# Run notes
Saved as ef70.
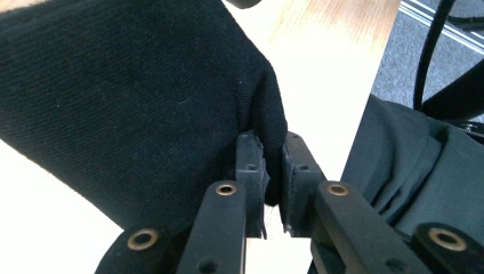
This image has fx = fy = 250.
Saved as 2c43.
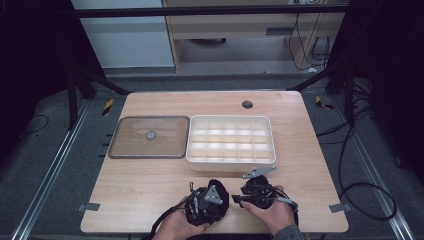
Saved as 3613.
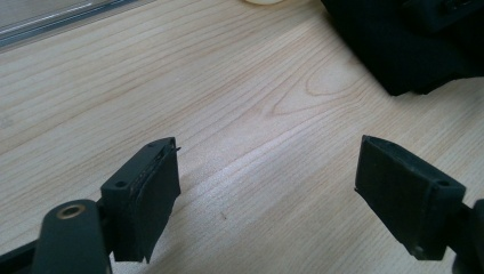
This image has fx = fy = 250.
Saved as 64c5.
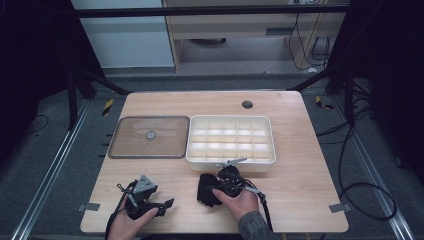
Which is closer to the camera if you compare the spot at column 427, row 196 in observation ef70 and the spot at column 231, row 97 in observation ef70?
The spot at column 231, row 97 in observation ef70.

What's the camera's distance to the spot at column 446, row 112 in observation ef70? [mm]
322 mm.

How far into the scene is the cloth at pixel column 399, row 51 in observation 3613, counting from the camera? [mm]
154 mm.

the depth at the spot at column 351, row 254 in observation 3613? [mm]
114 mm.

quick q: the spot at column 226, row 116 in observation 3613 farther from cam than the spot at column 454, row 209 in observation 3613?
Yes.

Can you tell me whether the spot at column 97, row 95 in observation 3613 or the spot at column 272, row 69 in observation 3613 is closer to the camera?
The spot at column 97, row 95 in observation 3613.

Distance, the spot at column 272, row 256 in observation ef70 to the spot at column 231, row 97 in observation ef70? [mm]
75 mm.

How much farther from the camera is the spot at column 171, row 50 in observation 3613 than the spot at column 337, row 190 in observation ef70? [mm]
84 mm.

